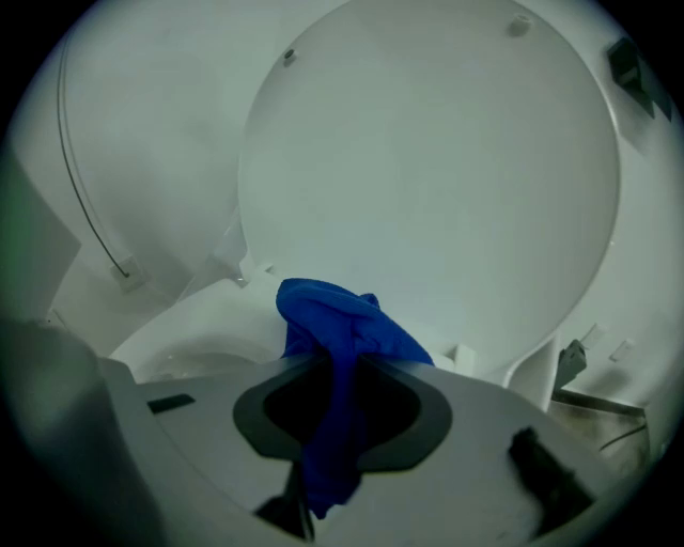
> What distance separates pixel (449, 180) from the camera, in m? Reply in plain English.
0.086 m.
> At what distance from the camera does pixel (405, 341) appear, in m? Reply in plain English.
About 0.094 m.
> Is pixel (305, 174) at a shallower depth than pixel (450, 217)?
Nope
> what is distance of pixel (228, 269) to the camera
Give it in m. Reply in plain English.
Maybe 0.218 m.
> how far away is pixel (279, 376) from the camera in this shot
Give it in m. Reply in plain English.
About 0.064 m.
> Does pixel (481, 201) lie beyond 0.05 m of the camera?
Yep
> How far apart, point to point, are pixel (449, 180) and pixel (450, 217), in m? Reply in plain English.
0.025 m or so.
